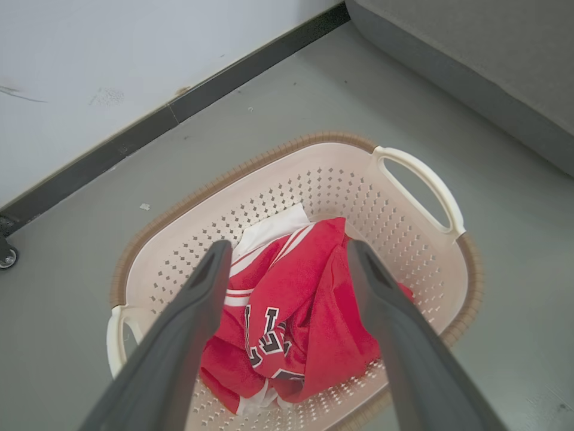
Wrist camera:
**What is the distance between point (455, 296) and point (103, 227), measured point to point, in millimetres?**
Best guess: 487 millimetres.

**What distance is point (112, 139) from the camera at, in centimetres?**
Estimated at 48.2 centimetres.

